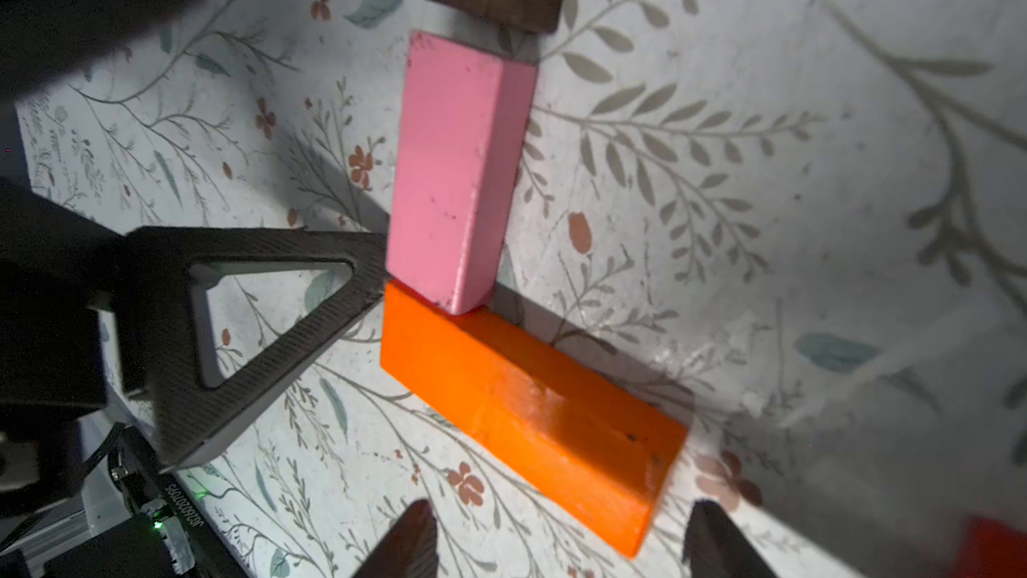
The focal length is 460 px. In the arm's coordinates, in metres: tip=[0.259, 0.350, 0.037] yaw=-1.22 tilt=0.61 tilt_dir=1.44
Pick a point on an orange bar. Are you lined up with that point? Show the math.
Orange bar: at (590, 443)
Going straight down, the gripper lands at: (598, 491)
Error right in the picture ≈ -0.003 m
Error up in the picture ≈ 0.011 m
Picture right, in the arm's axes = (cos(yaw), sin(yaw)) = (cos(-1.22), sin(-1.22)) = (0.344, -0.939)
Picture up, in the arm's axes = (-sin(yaw), cos(yaw)) = (0.939, 0.344)
Move = error right × picture right + error up × picture up = -0.003 × (0.344, -0.939) + 0.011 × (0.939, 0.344) = (0.009, 0.007) m
Target = tip + move = (0.259, 0.350) + (0.009, 0.007) = (0.268, 0.357) m
Distance to move = √(0.009² + 0.007²) = 0.011 m
Lined up (within 0.02 m)? 0.011 < 0.02, so yes
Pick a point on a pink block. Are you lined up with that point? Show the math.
Pink block: at (466, 88)
Going straight down, the gripper lands at: (598, 491)
Error right in the picture ≈ -0.033 m
Error up in the picture ≈ 0.084 m
Picture right, in the arm's axes = (cos(yaw), sin(yaw)) = (cos(-1.22), sin(-1.22)) = (0.344, -0.939)
Picture up, in the arm's axes = (-sin(yaw), cos(yaw)) = (0.939, 0.344)
Move = error right × picture right + error up × picture up = -0.033 × (0.344, -0.939) + 0.084 × (0.939, 0.344) = (0.068, 0.060) m
Target = tip + move = (0.259, 0.350) + (0.068, 0.060) = (0.327, 0.410) m
Distance to move = √(0.068² + 0.060²) = 0.091 m
Lined up (within 0.02 m)? 0.091 ≥ 0.02, so no
